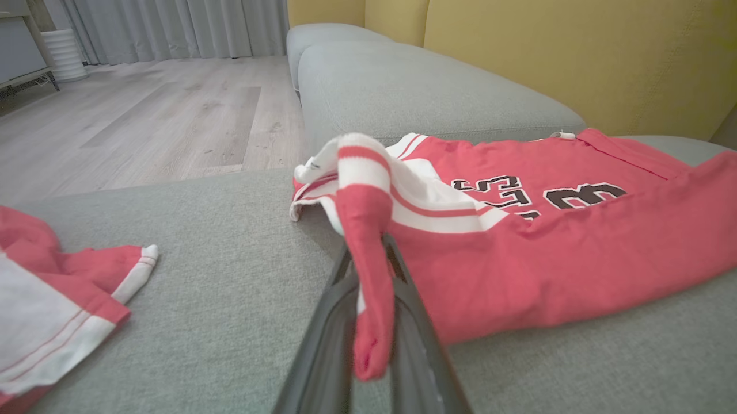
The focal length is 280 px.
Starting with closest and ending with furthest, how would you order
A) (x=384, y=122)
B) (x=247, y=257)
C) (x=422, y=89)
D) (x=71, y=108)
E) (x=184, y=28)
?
1. (x=247, y=257)
2. (x=384, y=122)
3. (x=422, y=89)
4. (x=71, y=108)
5. (x=184, y=28)

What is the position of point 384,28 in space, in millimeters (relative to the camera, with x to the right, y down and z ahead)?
(108, -1244, 1802)

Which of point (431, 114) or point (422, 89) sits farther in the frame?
point (422, 89)

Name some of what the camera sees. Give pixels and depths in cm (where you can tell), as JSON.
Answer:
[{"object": "jersey", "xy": [51, 310]}, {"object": "yellow backrest", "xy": [575, 51], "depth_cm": 62.9}]

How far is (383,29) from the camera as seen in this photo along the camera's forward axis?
184.7 cm

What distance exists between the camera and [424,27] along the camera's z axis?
1359 mm

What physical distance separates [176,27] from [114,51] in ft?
2.135

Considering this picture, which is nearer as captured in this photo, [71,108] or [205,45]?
[71,108]

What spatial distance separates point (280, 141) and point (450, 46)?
82.2 centimetres

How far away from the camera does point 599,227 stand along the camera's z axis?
0.624 feet

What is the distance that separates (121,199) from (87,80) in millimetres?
3010

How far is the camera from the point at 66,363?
116 millimetres

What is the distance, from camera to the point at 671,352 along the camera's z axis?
0.129 meters

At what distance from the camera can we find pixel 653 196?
0.731 feet

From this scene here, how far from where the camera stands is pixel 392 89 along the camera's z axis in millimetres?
580

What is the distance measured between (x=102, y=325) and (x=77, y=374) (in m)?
0.022

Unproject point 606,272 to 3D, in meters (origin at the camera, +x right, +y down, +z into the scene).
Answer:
(0.137, 0.031, 0.158)

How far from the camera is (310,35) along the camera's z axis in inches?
60.23
